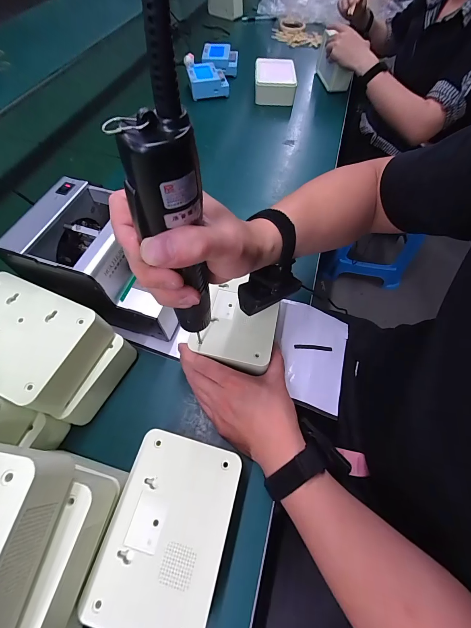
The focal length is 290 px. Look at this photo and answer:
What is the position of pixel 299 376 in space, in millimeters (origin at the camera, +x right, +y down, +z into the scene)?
(88, 79, 393)

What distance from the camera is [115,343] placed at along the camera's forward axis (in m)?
0.358

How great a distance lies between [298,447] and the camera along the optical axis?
1.007 feet

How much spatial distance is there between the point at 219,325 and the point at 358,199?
224mm

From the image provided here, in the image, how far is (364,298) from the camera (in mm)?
1266

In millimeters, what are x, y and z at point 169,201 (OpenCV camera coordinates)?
(-34, -60, 145)

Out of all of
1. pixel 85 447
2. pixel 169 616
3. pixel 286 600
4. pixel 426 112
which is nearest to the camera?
pixel 169 616

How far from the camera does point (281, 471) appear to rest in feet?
0.996

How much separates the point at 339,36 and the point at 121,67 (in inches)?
31.31

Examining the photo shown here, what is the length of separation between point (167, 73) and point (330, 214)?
24.4cm

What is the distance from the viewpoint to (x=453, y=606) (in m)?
0.243

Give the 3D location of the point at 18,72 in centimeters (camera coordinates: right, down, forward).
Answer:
(-69.0, -77.6, 84.3)

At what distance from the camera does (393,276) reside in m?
1.193

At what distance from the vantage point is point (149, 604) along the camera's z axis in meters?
0.267

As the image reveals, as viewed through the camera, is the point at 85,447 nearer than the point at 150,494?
No

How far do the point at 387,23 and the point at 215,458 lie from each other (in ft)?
3.929

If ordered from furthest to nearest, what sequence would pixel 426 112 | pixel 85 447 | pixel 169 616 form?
pixel 426 112 → pixel 85 447 → pixel 169 616

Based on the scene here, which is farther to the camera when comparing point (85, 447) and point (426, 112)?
point (426, 112)

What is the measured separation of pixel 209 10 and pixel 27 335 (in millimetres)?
1352

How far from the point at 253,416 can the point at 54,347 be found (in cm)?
21.3

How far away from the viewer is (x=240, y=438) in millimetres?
333

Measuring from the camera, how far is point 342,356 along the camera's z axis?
0.417 meters
